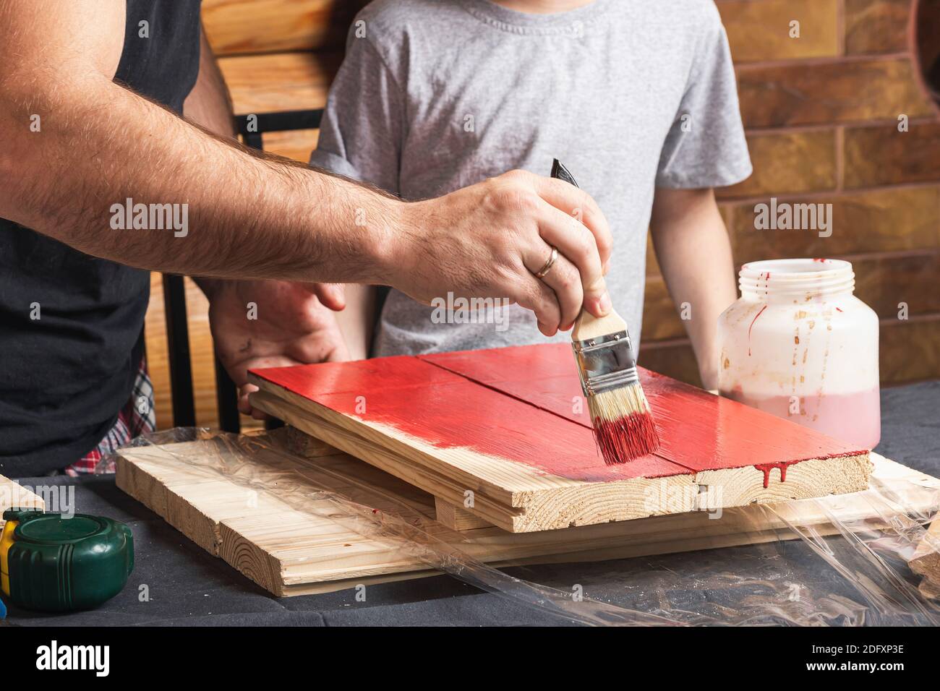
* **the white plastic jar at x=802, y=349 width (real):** 0.123 meters
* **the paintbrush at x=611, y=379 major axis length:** 0.205 meters
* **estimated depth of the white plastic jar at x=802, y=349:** 1.237 meters
